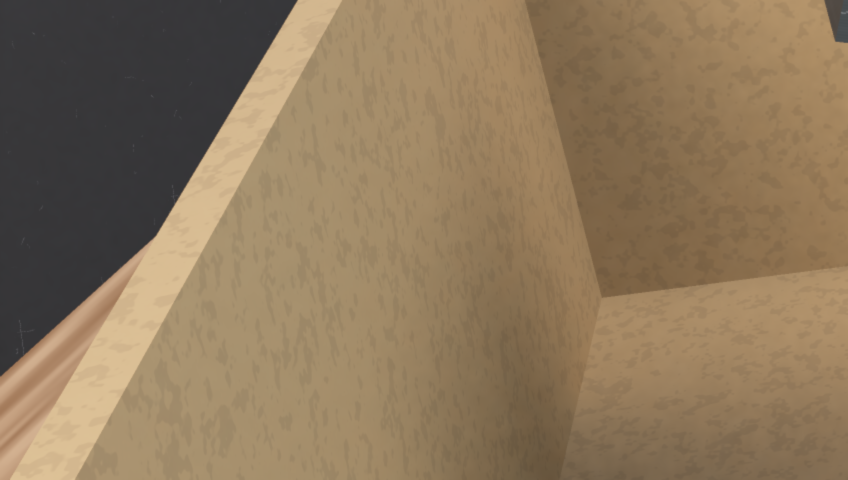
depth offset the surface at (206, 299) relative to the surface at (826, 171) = -182 mm.
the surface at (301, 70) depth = 300 mm.
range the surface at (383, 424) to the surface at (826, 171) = 158 mm.
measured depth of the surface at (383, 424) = 312 mm.
